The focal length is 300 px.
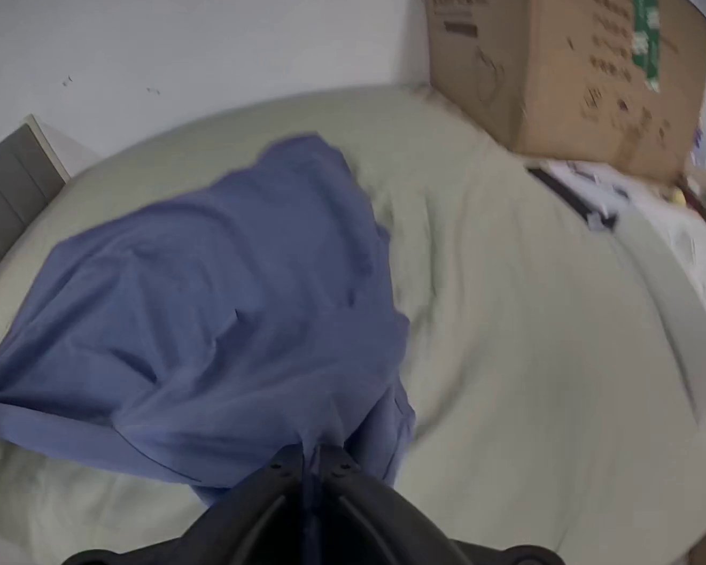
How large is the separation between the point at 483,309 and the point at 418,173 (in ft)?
0.791

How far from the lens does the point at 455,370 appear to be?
0.719ft

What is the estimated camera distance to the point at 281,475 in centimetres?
7.5

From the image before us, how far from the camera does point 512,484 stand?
15.7 cm

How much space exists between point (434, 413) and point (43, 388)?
1.073ft

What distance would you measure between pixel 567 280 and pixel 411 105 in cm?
59.3

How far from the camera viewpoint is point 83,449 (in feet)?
0.418

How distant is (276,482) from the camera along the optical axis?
0.071 m

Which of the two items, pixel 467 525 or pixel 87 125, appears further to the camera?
pixel 87 125

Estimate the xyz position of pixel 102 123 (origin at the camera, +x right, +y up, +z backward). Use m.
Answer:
(-0.926, 0.671, -0.809)

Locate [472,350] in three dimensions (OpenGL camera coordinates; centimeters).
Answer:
(9.6, -5.2, -22.9)

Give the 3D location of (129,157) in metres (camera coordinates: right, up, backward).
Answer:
(-0.701, 0.440, -0.763)

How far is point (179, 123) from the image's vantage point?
0.897 m

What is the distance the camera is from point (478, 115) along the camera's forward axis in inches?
23.06

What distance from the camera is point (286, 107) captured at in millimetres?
758

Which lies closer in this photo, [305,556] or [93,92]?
[305,556]

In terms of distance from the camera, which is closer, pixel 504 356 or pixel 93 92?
pixel 504 356

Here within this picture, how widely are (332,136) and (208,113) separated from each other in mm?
661

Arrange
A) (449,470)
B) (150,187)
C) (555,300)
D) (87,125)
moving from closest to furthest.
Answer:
(449,470) → (555,300) → (150,187) → (87,125)

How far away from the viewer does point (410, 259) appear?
0.300m

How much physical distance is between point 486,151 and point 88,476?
68.5 centimetres

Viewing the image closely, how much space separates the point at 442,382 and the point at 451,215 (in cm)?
20.8

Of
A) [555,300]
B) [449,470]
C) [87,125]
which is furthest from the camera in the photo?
[87,125]
